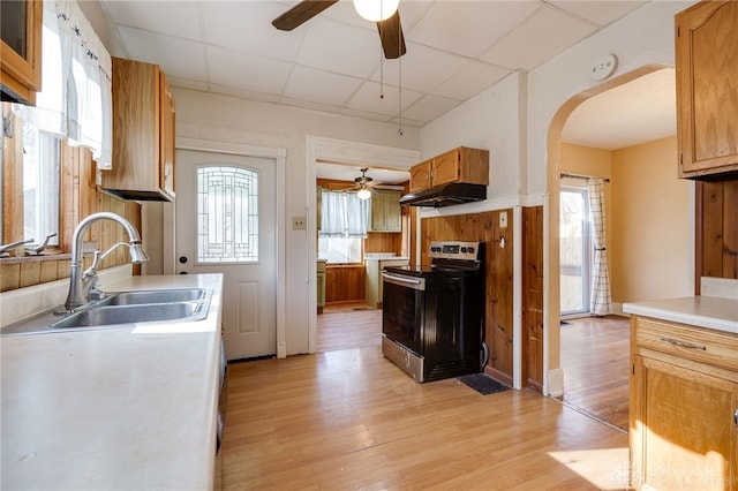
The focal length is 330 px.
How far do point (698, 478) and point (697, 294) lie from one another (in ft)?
3.13

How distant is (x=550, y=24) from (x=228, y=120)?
2693 mm

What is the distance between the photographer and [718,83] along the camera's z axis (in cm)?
150

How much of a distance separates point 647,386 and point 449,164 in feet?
6.91

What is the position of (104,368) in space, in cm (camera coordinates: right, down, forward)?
(-55, 26, 69)

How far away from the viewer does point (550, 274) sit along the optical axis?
252 cm

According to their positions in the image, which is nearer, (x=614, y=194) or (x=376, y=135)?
(x=376, y=135)

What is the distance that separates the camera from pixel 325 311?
5617 millimetres

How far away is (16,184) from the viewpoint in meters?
1.18

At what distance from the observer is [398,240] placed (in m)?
6.99

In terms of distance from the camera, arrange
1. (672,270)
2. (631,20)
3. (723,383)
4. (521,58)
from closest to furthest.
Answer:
(723,383) < (631,20) < (521,58) < (672,270)

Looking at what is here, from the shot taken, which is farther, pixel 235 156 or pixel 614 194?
pixel 614 194

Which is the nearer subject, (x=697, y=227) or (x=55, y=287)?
(x=55, y=287)

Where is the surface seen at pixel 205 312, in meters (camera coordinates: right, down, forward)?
(-0.58, 0.24, 1.20)

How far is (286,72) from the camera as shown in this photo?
2697 mm

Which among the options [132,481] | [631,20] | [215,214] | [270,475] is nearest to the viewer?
[132,481]

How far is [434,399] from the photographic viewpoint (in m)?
2.46

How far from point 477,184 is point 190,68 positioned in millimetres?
2554

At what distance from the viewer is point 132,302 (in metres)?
1.67

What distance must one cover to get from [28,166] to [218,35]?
145cm

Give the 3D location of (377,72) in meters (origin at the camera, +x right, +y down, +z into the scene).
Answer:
(0.07, -1.39, 2.68)

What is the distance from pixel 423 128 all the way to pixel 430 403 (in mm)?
2941

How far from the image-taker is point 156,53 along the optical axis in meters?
2.44
